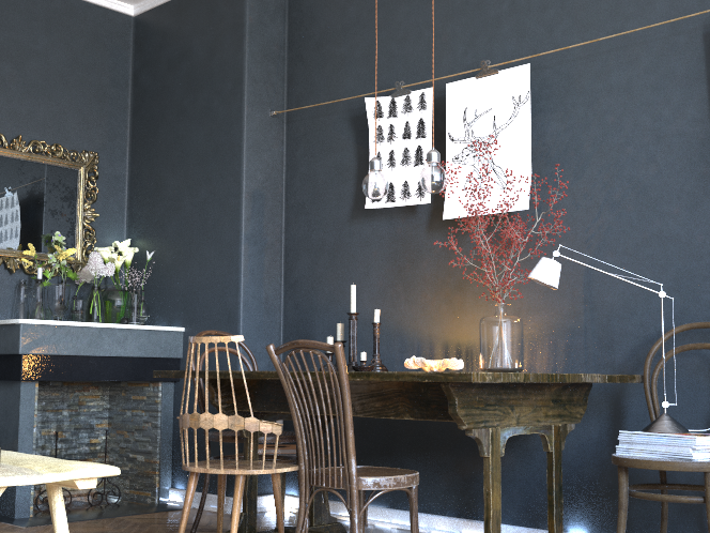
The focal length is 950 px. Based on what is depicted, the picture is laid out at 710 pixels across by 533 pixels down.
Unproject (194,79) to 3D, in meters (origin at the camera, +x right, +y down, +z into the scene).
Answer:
(-0.93, -1.08, 5.45)

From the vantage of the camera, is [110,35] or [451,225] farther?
[110,35]

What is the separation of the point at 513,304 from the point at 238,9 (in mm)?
2320

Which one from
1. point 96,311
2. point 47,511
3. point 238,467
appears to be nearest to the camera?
point 238,467

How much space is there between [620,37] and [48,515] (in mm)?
3488

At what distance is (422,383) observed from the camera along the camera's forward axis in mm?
3226

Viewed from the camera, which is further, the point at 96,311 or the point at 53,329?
the point at 96,311

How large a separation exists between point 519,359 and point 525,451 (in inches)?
18.9

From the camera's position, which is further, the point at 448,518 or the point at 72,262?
the point at 72,262

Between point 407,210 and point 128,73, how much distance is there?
7.47ft

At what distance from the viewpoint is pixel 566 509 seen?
393cm

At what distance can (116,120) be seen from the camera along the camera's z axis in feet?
19.0

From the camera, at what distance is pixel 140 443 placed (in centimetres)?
531

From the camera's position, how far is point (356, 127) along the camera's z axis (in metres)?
4.94

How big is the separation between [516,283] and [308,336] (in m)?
1.32

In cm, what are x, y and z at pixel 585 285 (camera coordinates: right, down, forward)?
(95, 8, 396)

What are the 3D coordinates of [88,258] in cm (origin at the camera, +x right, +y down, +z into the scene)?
(-157, -5, 554)

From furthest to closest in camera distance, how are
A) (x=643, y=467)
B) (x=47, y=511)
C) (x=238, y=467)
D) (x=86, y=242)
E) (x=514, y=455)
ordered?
(x=86, y=242), (x=47, y=511), (x=514, y=455), (x=238, y=467), (x=643, y=467)

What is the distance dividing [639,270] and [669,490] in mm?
856

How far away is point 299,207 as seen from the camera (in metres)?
5.19

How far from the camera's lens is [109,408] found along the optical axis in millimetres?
5551

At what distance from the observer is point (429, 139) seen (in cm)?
448

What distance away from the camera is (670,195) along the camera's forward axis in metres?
3.75
